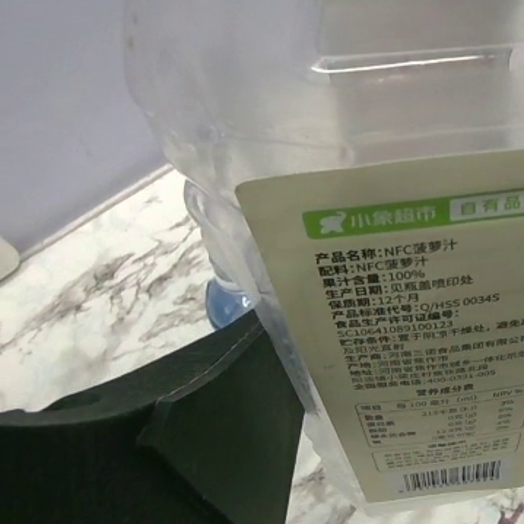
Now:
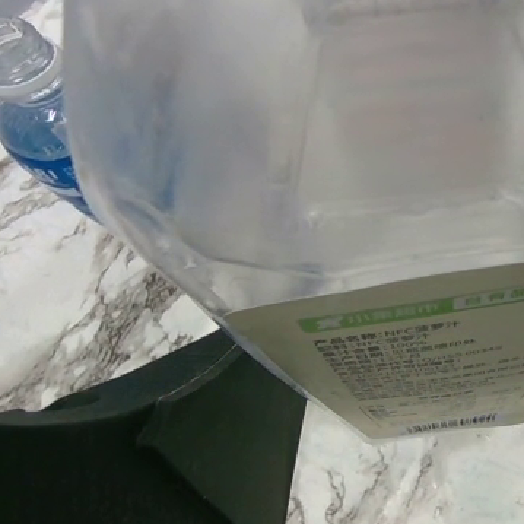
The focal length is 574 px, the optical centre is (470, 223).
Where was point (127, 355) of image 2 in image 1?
hidden
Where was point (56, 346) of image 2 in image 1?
hidden
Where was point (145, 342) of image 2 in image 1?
hidden
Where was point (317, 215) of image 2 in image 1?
moved
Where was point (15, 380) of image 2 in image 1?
hidden
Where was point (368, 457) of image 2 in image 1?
out of view
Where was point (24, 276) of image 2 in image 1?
hidden
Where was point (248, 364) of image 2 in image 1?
on the gripper
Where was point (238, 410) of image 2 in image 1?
on the gripper
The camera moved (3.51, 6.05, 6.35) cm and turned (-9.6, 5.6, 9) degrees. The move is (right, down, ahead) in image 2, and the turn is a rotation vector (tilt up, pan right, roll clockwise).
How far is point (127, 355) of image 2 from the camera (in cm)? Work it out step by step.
In image 1: hidden, so can't triangulate
Depth ≈ 38.2 cm
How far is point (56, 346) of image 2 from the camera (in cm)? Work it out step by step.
In image 1: hidden, so can't triangulate
Depth ≈ 38.6 cm
